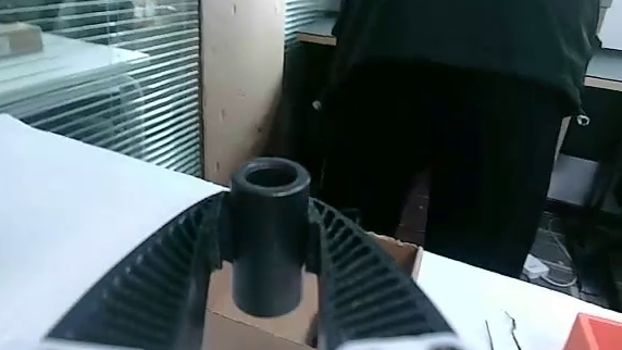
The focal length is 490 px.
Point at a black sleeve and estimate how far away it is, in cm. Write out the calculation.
Location: (270, 235)
Opposite edges: (261, 316), (273, 158)
Size in the image = sqrt((273 - 261)^2 + (316 - 158)^2) = 158 px
Actual size ≈ 4.6 cm
Depth = focal length * actual size / size in the image = 490 * 4.6 / 158 = 14.3 cm
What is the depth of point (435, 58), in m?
0.738
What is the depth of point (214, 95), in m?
1.232
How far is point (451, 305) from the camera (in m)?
0.429
